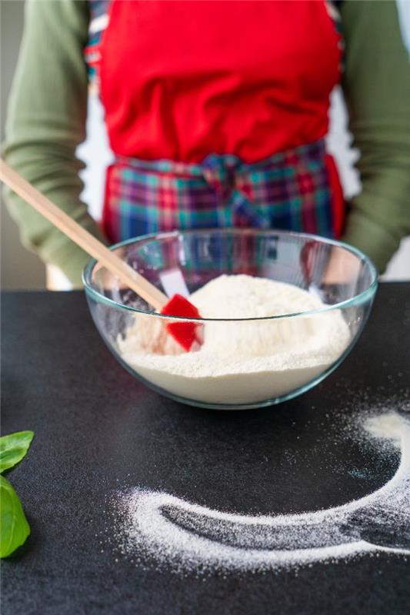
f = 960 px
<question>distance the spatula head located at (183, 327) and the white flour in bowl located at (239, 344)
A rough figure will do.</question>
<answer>That's roughly 5cm.</answer>
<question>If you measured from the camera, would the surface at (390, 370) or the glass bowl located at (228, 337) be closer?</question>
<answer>the glass bowl located at (228, 337)</answer>
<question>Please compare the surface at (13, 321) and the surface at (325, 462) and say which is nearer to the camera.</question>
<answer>The surface at (325, 462), by the look of it.</answer>
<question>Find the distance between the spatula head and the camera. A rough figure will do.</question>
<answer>The spatula head sits about 78cm away.</answer>
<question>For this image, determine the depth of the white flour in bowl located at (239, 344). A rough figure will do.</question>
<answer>The camera is 79cm from the white flour in bowl located at (239, 344).</answer>
